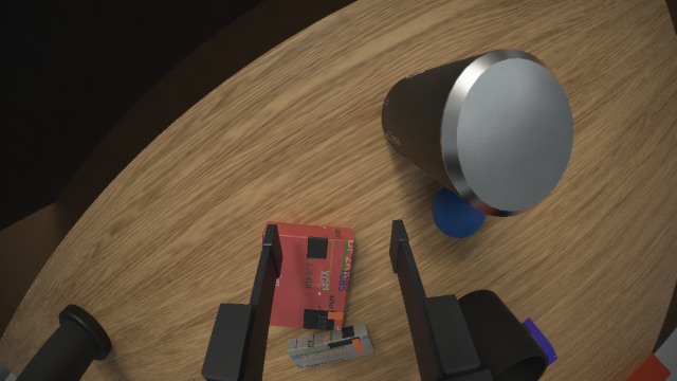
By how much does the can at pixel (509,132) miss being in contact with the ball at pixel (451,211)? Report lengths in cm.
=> 2
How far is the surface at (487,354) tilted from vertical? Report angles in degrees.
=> 1
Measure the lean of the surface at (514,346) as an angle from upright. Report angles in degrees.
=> 1
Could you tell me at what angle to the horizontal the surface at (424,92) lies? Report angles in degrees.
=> 90
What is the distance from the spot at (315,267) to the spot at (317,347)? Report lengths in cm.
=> 10
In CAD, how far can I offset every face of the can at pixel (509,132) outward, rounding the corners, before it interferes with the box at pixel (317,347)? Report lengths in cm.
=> 16
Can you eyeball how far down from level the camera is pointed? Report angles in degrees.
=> 73
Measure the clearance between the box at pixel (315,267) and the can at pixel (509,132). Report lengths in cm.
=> 7
